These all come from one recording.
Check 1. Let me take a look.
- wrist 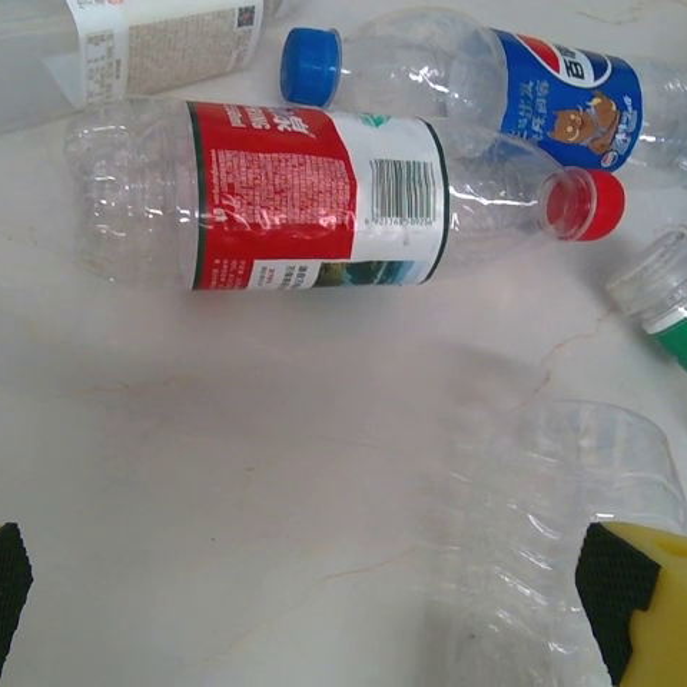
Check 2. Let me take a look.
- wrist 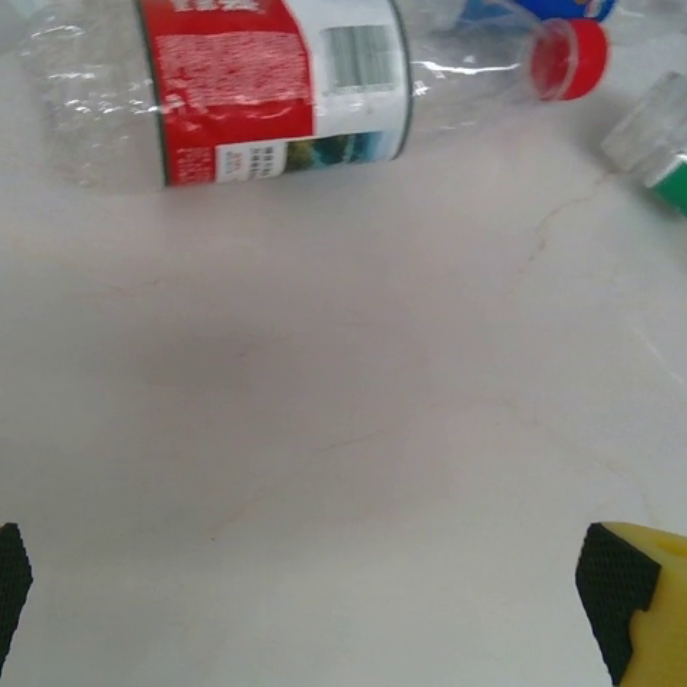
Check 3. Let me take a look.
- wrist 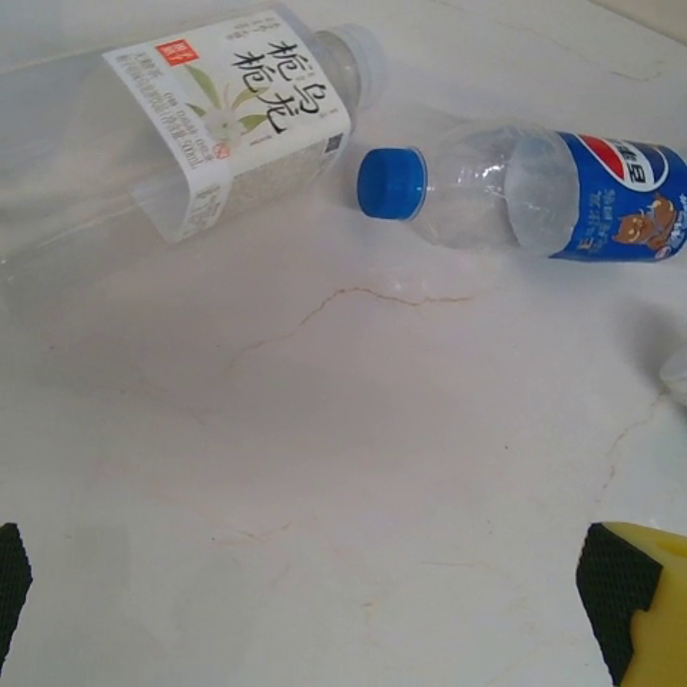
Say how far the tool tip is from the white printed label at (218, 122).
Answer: The white printed label at (218, 122) is 158 mm away.
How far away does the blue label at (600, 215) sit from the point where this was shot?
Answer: It's roughly 258 mm from the lens.
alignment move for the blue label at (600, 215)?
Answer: Go 140 mm right and 13 mm up.
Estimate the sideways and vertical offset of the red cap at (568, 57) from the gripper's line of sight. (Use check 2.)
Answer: Slide 111 mm right and 78 mm up.
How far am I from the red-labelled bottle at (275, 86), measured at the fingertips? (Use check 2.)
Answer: I'd put it at 150 mm.
